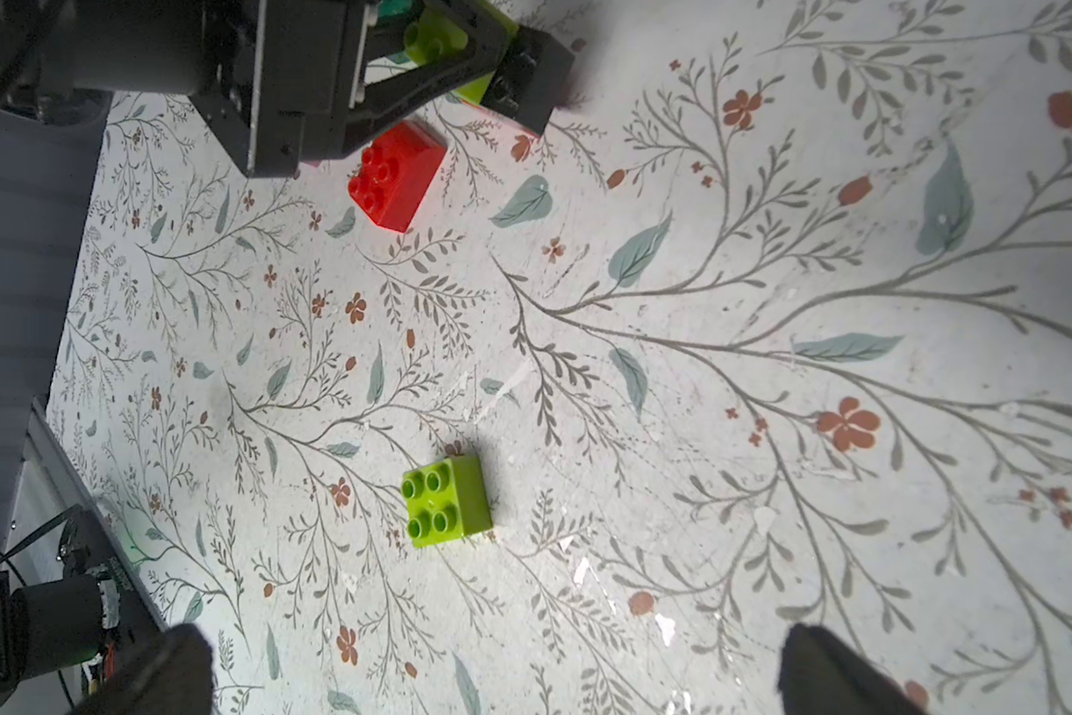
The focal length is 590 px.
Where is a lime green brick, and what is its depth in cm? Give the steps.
Location: (444, 490)
Edge pixels: (407, 509), (485, 490)
Size in pixels = sqrt((485 - 407)^2 + (509 - 490)^2) = 80 px
True size: about 3.6 cm
Distance from the camera = focal length * true size / size in pixels = 590 * 3.6 / 80 = 26.6 cm
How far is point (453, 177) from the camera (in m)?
0.298
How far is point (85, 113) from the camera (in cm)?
17.5
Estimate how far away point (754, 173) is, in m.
0.209
